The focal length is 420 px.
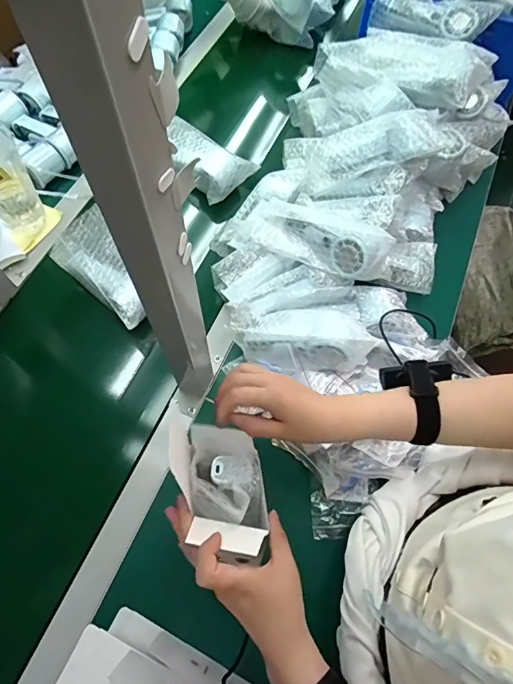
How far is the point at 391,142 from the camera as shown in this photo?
2.033ft

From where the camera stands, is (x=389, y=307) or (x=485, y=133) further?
(x=485, y=133)

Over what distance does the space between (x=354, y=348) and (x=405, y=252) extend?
243 mm

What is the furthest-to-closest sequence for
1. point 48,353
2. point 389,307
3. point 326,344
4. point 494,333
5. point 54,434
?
point 54,434 > point 494,333 > point 48,353 > point 389,307 > point 326,344

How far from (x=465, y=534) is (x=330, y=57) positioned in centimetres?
76.1

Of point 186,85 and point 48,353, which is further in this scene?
point 186,85

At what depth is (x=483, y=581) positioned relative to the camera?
0.806 feet

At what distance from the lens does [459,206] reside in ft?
2.690

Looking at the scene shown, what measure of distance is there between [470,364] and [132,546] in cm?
53.4

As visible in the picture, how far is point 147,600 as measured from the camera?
0.498 m

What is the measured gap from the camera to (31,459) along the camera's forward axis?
1043mm

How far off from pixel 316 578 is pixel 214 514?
24.8cm

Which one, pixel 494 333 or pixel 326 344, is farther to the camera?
pixel 494 333

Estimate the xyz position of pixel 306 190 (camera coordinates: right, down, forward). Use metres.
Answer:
(0.083, -0.250, 0.688)

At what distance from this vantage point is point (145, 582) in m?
0.510

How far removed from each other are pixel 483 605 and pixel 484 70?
0.760 m

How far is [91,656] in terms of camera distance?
0.410 metres

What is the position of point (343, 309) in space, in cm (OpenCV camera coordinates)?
(12.6, -4.7, 60.2)

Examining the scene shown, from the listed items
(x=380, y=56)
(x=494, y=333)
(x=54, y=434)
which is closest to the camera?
(x=380, y=56)

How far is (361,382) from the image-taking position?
0.552 meters

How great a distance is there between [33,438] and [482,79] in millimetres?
1232

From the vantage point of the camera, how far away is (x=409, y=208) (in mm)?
651

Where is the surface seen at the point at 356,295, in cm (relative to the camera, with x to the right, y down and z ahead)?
(14.2, -6.6, 58.9)
